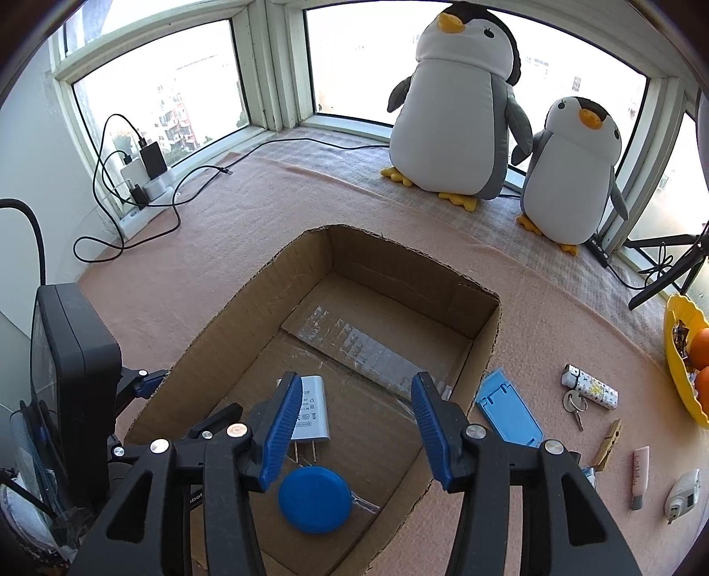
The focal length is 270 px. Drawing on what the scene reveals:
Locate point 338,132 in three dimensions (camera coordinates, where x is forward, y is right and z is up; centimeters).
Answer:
(50.1, -3.7, 37.6)

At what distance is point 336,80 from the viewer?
17.13 inches

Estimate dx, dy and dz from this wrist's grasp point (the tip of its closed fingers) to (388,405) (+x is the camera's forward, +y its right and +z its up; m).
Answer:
(0.068, 0.024, -0.037)

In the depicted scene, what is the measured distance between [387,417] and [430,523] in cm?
9.3

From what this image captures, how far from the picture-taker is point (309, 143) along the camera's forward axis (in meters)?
0.474

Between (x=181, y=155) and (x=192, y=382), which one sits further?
(x=181, y=155)

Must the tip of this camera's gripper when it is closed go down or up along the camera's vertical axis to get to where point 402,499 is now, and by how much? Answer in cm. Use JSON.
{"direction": "down", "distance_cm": 7.9}

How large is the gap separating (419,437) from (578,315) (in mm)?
231

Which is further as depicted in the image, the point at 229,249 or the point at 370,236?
the point at 229,249

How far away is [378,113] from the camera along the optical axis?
0.455m

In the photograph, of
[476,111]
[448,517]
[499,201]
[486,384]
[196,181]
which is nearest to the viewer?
[448,517]

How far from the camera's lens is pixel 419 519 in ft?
0.493

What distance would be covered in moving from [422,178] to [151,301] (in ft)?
1.288

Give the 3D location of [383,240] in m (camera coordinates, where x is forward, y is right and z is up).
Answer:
(0.211, 0.022, 0.053)

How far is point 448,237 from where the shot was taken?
30.3cm

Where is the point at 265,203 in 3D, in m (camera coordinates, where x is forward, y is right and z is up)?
(0.356, -0.129, 0.148)

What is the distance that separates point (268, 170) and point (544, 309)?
0.461 meters

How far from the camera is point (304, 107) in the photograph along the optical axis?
505mm

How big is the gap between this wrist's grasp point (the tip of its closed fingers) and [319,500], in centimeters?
9.2

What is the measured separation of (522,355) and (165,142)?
0.672m

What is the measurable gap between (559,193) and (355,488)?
0.382 meters

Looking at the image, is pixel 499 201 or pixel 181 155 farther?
pixel 181 155

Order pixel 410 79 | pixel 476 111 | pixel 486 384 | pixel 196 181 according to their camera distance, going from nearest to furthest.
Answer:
pixel 486 384 → pixel 476 111 → pixel 410 79 → pixel 196 181

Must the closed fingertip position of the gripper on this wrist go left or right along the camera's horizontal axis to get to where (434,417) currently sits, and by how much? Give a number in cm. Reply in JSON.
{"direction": "right", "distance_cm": 2.6}

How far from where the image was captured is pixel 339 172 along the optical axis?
399 mm

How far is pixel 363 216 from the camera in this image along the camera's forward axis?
32.8cm

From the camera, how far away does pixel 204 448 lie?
0.067 m
